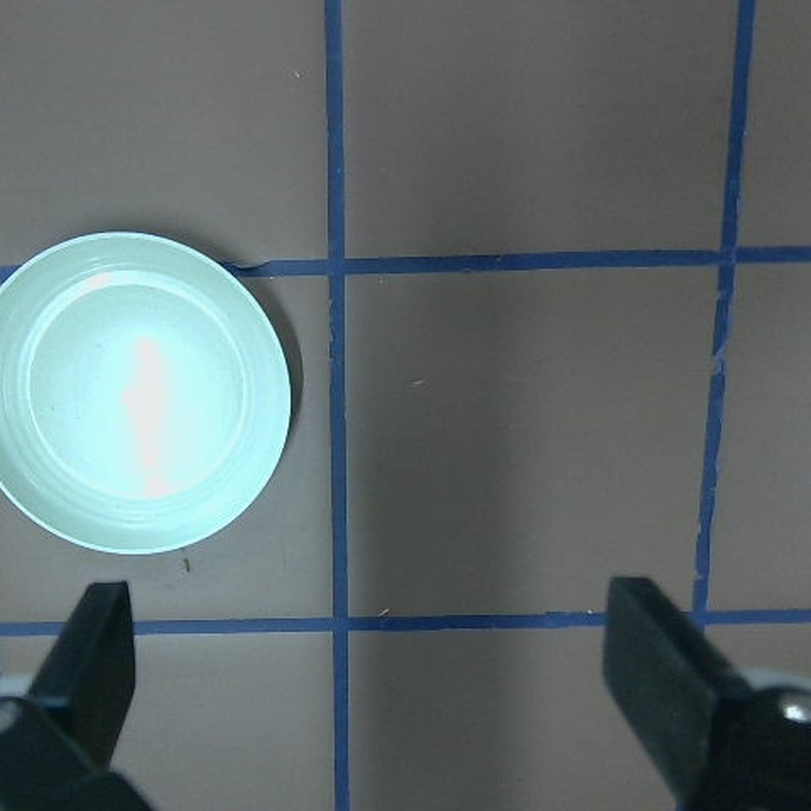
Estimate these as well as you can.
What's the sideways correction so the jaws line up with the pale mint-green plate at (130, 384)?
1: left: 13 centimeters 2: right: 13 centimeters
1
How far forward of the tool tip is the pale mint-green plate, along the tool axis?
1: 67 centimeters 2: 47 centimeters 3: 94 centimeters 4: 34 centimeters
4
